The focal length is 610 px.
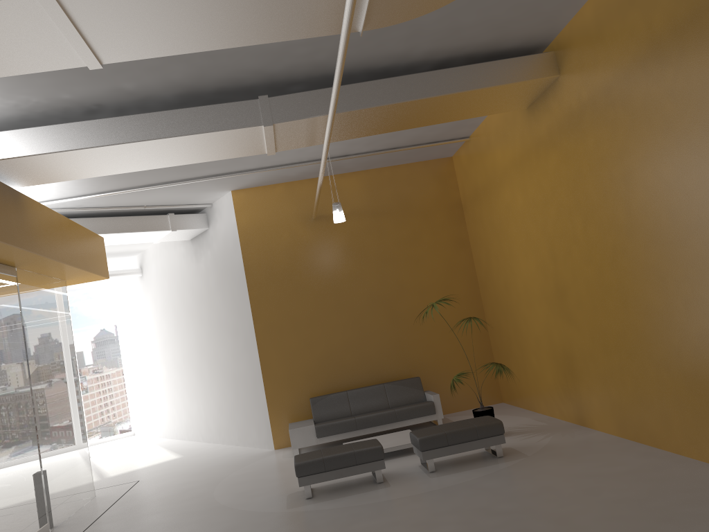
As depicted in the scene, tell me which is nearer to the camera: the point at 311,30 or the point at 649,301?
the point at 311,30

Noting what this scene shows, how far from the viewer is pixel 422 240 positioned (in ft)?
36.0

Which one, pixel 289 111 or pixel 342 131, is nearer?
pixel 289 111

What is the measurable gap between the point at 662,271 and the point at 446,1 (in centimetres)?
311

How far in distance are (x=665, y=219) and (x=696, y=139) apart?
2.70 feet

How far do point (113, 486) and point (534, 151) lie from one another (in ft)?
26.5

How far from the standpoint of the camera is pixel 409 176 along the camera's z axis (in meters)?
11.1

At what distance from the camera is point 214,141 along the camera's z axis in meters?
6.70

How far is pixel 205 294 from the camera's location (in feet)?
39.4

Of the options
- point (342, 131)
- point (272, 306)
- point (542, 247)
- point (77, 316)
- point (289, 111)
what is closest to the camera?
point (289, 111)

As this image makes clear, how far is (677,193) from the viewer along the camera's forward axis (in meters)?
5.25

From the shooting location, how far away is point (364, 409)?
10.0 m

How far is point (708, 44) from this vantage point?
4.61 metres

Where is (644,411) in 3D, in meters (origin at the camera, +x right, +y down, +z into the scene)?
(2.99, 1.50, 6.33)

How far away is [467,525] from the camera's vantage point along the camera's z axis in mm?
5031

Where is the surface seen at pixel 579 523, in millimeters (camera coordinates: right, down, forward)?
(1695, 1941, 4633)

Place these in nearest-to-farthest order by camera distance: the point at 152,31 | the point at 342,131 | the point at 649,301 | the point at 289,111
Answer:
1. the point at 152,31
2. the point at 649,301
3. the point at 289,111
4. the point at 342,131

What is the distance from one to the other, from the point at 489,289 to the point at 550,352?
88.7 inches

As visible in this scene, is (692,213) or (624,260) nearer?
(692,213)

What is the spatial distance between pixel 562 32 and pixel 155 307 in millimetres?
11010

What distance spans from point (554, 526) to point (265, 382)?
6511 millimetres

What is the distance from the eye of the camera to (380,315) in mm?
10753

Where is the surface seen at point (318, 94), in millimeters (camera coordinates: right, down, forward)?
(-388, -1830, 6558)
